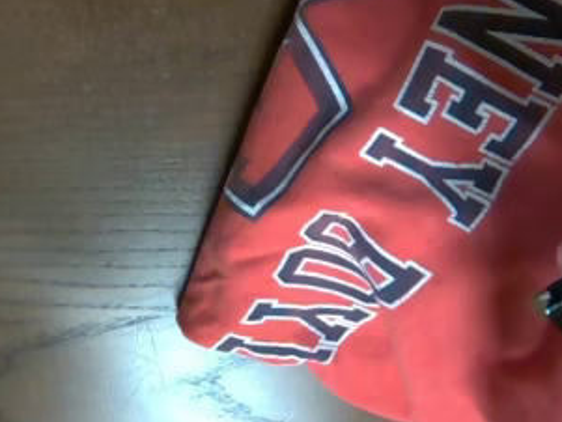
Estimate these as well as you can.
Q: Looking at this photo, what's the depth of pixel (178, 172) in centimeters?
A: About 24.7cm.
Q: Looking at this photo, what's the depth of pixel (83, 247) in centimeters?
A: About 24.7cm.
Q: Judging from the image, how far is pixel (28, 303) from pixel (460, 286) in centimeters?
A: About 17.4cm.
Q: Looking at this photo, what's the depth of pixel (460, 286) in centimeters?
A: About 23.4cm.
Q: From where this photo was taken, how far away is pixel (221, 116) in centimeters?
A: About 24.4cm.
